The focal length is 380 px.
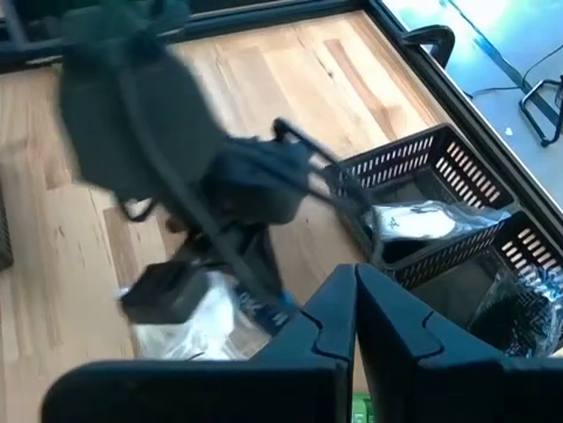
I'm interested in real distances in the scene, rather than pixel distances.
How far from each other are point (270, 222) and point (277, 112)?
222mm

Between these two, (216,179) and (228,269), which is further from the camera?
(228,269)

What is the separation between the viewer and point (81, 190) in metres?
0.388

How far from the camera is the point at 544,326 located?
0.817 ft

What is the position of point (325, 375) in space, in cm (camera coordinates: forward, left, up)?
(3.4, -0.4, -1.5)

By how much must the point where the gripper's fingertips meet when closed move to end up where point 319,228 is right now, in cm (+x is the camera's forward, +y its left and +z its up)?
(26.6, -1.6, 0.2)

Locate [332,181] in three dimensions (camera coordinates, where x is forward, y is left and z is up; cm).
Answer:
(34.9, -4.8, 2.8)

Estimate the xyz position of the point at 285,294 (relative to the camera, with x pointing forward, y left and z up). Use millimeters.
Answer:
(330, -4, -71)

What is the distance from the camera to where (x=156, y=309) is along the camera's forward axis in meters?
0.223

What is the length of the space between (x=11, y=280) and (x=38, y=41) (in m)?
0.231

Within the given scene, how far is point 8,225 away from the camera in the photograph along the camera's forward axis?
368 millimetres

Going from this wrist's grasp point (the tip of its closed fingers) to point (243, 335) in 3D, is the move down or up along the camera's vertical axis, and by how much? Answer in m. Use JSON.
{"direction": "down", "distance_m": 0.083}

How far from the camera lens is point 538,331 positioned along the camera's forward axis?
250 millimetres

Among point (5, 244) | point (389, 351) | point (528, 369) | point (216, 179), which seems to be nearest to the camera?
point (528, 369)

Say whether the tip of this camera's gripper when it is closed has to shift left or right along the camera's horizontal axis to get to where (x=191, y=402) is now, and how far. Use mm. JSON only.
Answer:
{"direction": "left", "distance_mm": 31}

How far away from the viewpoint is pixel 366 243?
0.327 m

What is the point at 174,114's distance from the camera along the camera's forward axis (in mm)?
169

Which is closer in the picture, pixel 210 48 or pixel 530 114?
pixel 210 48

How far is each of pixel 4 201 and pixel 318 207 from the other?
29.1cm

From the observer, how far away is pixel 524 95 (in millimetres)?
1693

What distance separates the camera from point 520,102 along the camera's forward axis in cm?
167.3

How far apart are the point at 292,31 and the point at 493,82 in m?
1.622

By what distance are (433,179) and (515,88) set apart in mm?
1731

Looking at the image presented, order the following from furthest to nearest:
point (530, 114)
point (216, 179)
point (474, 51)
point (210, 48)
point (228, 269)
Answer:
point (474, 51) → point (530, 114) → point (210, 48) → point (228, 269) → point (216, 179)

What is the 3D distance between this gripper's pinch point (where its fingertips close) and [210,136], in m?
0.106

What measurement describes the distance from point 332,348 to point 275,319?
26.6cm
